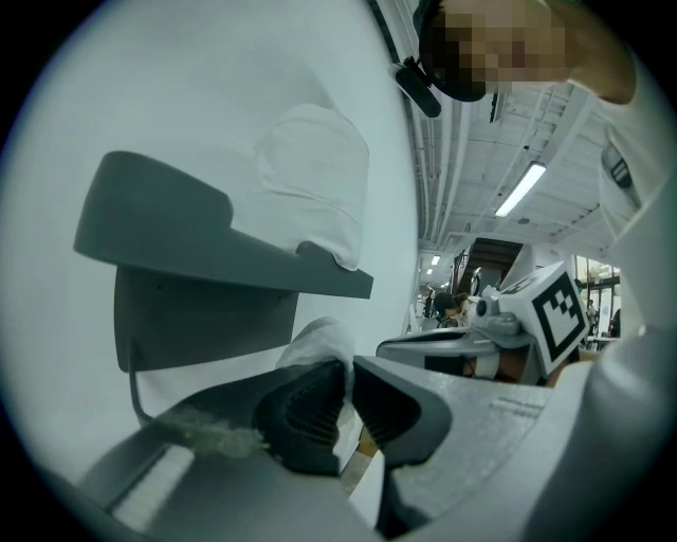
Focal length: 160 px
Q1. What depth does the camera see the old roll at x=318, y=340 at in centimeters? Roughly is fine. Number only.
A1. 10

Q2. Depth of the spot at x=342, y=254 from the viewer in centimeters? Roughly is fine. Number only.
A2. 9

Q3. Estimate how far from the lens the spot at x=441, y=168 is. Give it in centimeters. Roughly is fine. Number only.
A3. 137

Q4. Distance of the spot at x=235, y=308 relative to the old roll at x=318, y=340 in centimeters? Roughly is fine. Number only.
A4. 8

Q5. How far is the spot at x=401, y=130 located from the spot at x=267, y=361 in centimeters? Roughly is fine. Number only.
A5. 121

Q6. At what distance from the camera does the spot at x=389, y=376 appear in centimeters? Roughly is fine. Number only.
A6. 7

